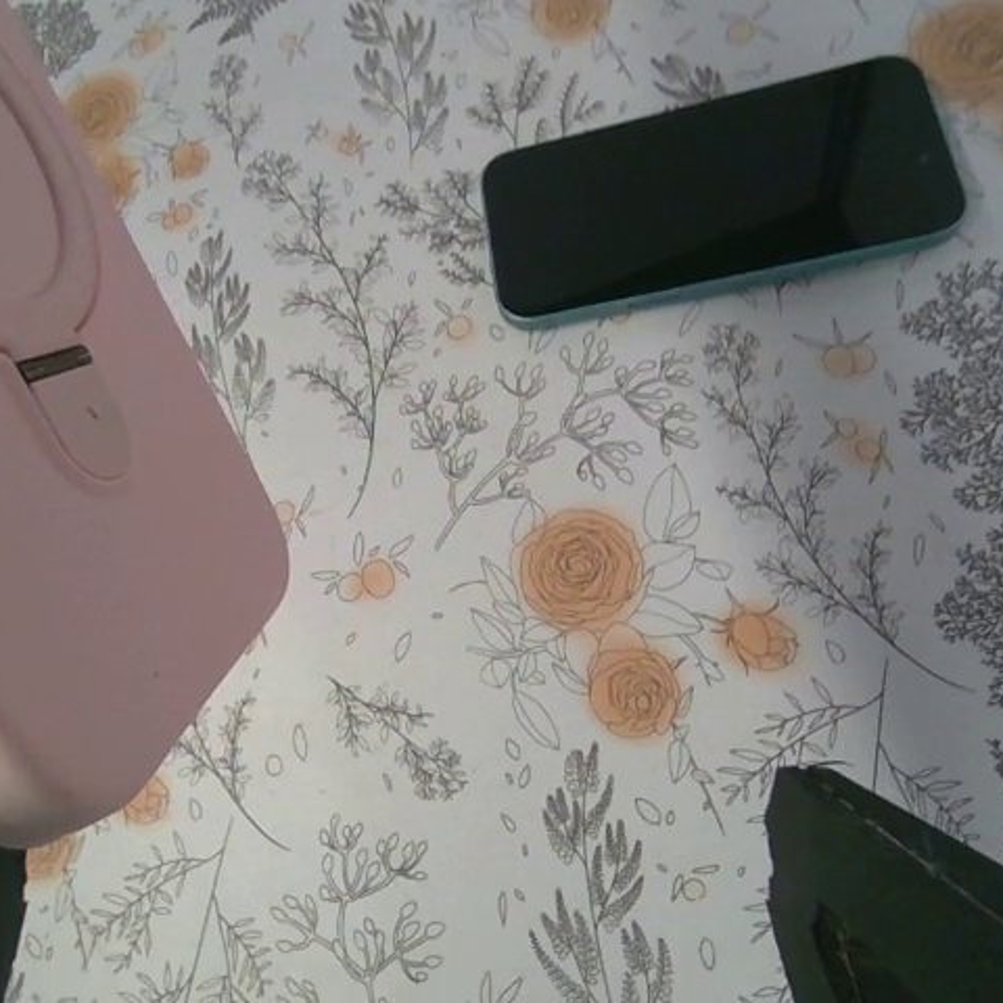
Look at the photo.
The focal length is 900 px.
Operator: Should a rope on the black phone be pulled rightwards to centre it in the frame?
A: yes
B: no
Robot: B
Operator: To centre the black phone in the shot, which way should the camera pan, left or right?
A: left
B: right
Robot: B
